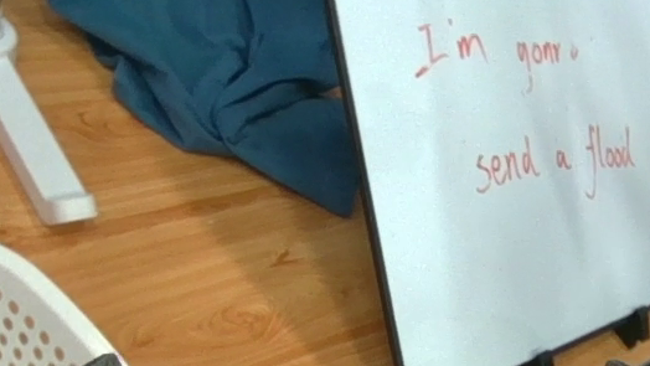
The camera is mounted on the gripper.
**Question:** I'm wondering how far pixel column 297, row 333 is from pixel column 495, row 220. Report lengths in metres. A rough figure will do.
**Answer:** approx. 0.17 m

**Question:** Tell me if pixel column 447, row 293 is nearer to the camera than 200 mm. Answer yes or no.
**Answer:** no

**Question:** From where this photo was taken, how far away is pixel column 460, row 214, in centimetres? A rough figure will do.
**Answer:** approx. 57 cm

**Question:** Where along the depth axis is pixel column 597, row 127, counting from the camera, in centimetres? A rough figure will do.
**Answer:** approx. 68 cm

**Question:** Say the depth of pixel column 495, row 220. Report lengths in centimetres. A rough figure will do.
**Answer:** approx. 59 cm

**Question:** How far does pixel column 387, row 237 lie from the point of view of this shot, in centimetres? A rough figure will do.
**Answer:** approx. 52 cm

